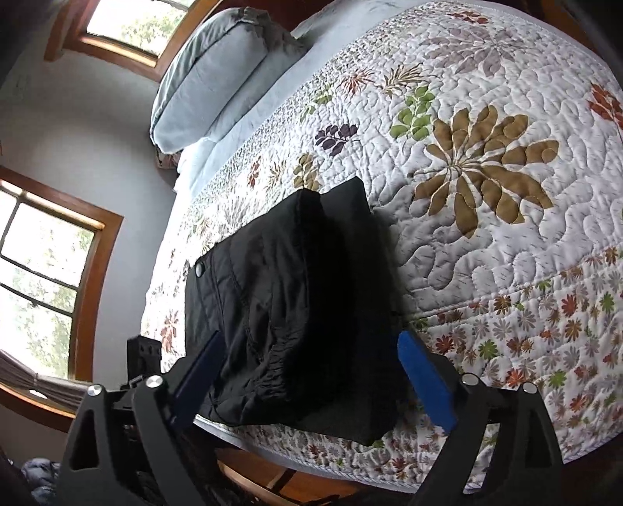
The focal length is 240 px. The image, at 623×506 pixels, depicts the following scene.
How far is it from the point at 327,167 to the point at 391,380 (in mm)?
281

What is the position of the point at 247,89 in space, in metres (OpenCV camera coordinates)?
(-0.248, -0.681, 0.725)

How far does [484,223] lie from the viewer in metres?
0.148

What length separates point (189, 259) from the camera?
28.12 inches

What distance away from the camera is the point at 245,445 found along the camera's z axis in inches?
12.64

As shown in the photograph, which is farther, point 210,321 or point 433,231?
point 210,321

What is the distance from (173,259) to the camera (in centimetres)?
86.4

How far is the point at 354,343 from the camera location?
0.164 metres

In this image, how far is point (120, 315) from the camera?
51.55 inches

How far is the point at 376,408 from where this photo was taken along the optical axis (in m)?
0.143

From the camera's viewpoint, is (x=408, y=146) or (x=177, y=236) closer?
(x=408, y=146)

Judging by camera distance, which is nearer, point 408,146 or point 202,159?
point 408,146

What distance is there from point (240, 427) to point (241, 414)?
0.204 m

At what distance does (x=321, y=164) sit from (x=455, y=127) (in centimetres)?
20.1

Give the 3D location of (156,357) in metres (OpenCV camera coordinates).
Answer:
(-0.275, 0.164, 0.338)

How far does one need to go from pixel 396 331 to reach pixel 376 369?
0.160 feet

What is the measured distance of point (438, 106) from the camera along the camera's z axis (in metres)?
0.196

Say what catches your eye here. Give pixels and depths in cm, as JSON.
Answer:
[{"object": "folded black pants", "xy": [296, 308], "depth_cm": 17.4}]
